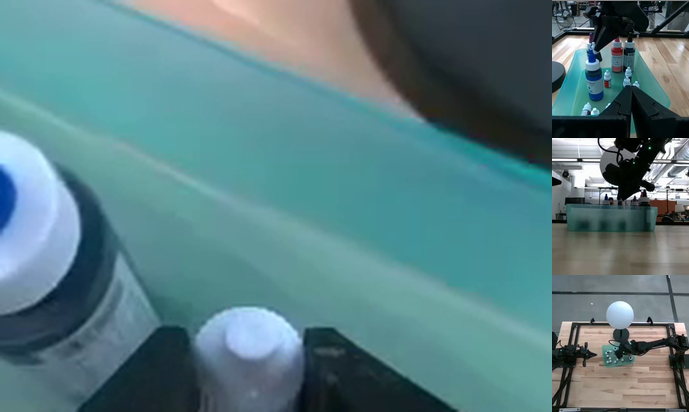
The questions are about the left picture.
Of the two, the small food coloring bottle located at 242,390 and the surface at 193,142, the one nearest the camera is the small food coloring bottle located at 242,390.
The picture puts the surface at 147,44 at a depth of 24cm.
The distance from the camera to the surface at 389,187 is 22cm.
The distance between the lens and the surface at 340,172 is 23cm.
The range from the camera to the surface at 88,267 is 14cm.
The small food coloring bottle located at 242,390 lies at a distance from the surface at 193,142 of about 14cm.
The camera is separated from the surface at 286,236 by 22cm.
